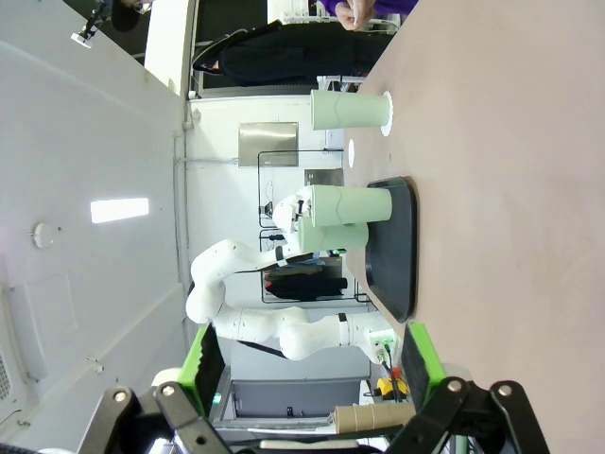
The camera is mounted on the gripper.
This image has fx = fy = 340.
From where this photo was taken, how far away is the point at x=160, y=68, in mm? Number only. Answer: 3547
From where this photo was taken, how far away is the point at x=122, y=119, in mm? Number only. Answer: 2615
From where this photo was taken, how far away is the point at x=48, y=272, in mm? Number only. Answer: 1729
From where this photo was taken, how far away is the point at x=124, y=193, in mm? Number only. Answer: 2802
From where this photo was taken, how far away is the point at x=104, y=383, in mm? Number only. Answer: 2249
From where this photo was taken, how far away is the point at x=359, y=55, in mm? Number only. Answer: 2194
